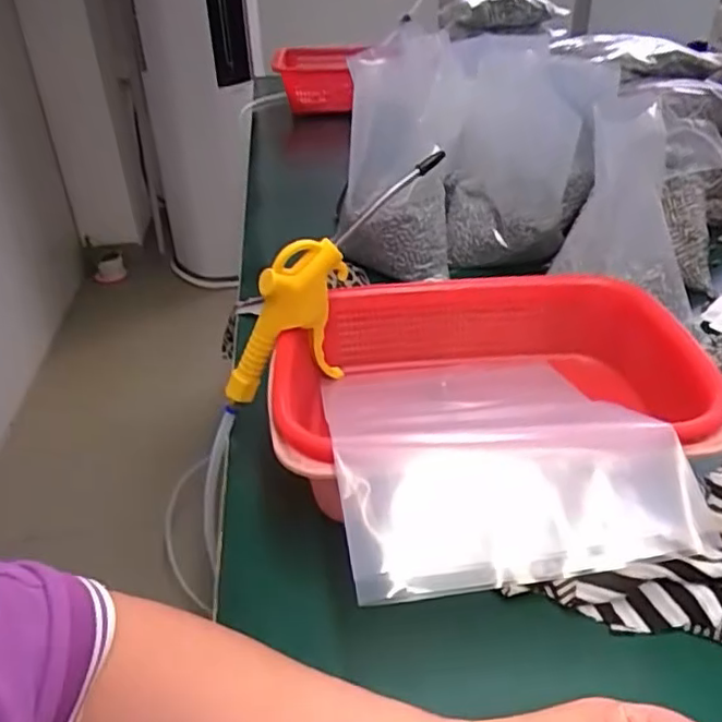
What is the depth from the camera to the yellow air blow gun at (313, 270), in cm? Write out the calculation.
Edge pixels: (443, 150), (229, 402)
True span across the line of sight ≈ 24.9 cm
Span in pixels = √((443 - 229)² + (402 - 150)²) = 331 px
Focal length ≈ 680 px
Distance = focal length · true span / span in pixels = 680 · 24.9 / 331 = 51.2 cm
